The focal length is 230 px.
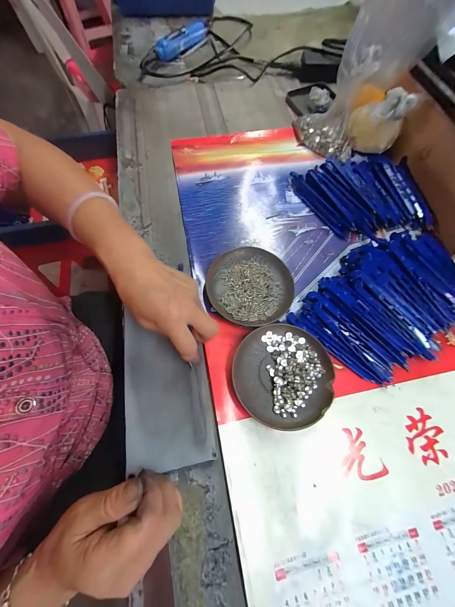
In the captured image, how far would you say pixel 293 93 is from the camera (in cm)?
52.0

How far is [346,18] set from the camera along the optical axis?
0.668m

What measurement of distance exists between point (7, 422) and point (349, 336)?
366 mm

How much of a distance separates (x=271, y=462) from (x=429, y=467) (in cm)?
16.8

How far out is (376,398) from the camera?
273 mm

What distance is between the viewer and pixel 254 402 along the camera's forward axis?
0.258 metres

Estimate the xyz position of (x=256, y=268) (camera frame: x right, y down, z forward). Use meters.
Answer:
(0.042, -0.051, 0.330)

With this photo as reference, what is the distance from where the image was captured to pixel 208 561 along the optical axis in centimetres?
21.3

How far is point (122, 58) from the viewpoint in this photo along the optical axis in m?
0.579

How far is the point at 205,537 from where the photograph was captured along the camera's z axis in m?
0.221

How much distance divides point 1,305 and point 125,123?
1.491 feet

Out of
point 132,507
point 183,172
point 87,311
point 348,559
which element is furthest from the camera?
point 87,311

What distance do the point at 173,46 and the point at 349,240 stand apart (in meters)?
0.635

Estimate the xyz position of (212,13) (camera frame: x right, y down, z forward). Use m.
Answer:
(-0.043, -0.840, 0.671)

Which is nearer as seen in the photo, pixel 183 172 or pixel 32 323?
pixel 32 323

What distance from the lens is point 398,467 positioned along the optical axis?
24.5 cm

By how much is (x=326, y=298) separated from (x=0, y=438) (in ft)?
1.197

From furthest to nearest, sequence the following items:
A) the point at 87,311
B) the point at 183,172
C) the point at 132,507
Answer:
the point at 87,311, the point at 183,172, the point at 132,507

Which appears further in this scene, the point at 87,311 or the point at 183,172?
the point at 87,311

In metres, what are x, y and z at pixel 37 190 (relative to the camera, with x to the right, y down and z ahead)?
(-0.211, -0.126, 0.257)

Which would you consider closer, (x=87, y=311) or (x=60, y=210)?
(x=60, y=210)

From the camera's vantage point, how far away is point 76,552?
16.3cm

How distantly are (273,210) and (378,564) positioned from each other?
0.441 metres
